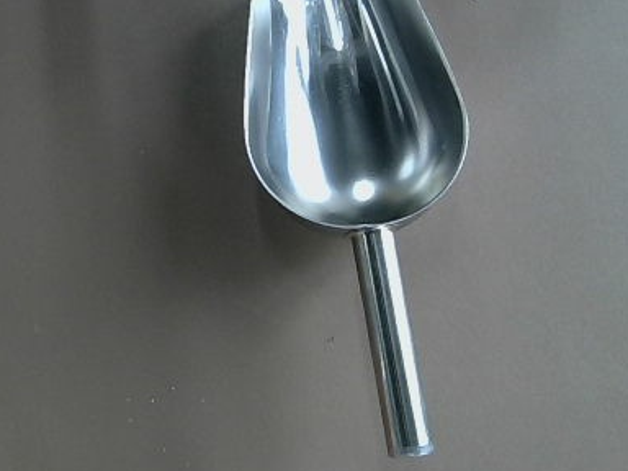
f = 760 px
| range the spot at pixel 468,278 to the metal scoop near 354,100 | 10.2 cm. |
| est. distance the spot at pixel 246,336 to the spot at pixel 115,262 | 7.4 cm. |
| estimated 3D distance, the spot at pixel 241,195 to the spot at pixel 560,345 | 16.8 cm. |
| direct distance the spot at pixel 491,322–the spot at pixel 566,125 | 10.4 cm. |
